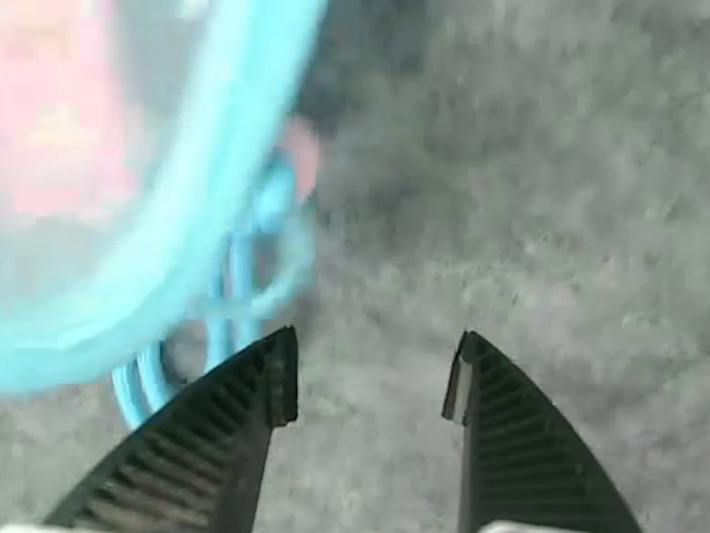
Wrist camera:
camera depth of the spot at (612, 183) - 13.7 cm.
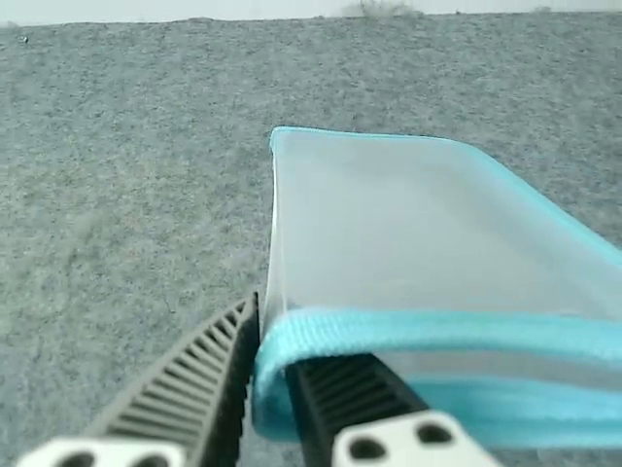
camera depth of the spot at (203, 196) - 27.4 cm.
